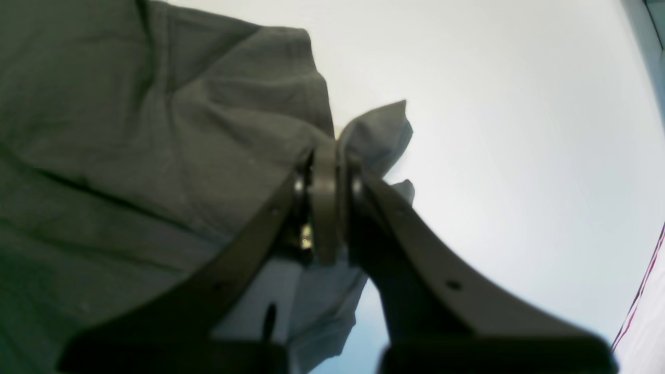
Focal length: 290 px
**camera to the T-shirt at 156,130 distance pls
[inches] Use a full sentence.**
Judging by eye, the T-shirt at 156,130 is 5.9 inches from the camera.

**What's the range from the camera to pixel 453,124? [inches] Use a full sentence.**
The estimated depth of pixel 453,124 from the camera is 9.0 inches.

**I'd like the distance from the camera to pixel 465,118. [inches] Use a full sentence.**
The distance from the camera to pixel 465,118 comes out to 9.2 inches.

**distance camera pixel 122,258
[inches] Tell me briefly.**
Pixel 122,258 sits 5.8 inches from the camera.

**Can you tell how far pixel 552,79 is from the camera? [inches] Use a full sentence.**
Relative to the camera, pixel 552,79 sits at a depth of 10.6 inches.

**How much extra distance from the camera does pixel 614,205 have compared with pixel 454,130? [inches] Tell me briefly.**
The range offset of pixel 614,205 beyond pixel 454,130 is 4.5 inches.

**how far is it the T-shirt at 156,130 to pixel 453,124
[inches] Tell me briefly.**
Straight-line distance, the T-shirt at 156,130 to pixel 453,124: 8.1 inches.

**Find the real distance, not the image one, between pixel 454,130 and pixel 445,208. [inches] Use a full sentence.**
A straight line from pixel 454,130 to pixel 445,208 would be 2.5 inches long.

